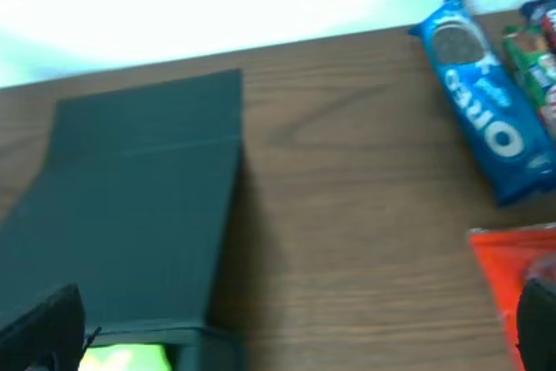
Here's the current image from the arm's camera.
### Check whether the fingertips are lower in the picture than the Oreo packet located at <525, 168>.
Yes

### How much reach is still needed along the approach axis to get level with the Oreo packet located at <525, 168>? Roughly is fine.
8 inches

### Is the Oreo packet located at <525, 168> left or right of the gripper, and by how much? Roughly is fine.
Right: 6 inches

